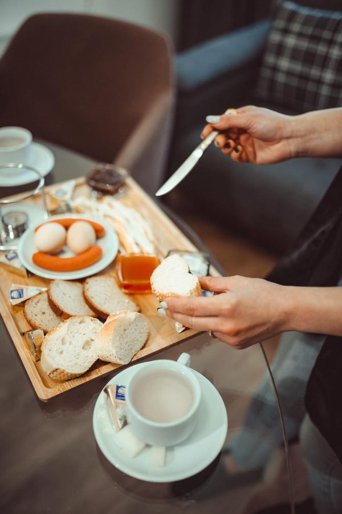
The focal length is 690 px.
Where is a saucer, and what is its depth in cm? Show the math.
Position in the image: (175, 455)
Edge pixels: (97, 442), (226, 433)
Size in the image = √((226 - 97)² + (442 - 433)²) = 129 px
Physical size ≈ 14.8 cm
Distance = focal length · physical size / size in the image = 690 · 14.8 / 129 = 79.2 cm
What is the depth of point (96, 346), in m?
0.860
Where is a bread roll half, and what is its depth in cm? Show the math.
Position in the image: (122, 337)
Edge pixels: (101, 359), (142, 314)
Size in the image = √((142 - 101)² + (359 - 314)²) = 61 px
Physical size ≈ 7.7 cm
Distance = focal length · physical size / size in the image = 690 · 7.7 / 61 = 87.1 cm
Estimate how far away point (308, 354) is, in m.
1.080
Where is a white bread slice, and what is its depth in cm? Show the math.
Position in the image: (70, 348)
Edge pixels: (49, 376), (93, 317)
Size in the image = √((93 - 49)² + (376 - 317)²) = 74 px
Physical size ≈ 9.2 cm
Distance = focal length · physical size / size in the image = 690 · 9.2 / 74 = 85.8 cm
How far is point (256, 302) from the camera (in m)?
0.791
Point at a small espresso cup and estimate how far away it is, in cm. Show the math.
Position in the image: (163, 401)
Edge pixels: (153, 445), (182, 353)
Size in the image = √((182 - 153)² + (445 - 353)²) = 96 px
Physical size ≈ 10.8 cm
Distance = focal length · physical size / size in the image = 690 · 10.8 / 96 = 77.6 cm
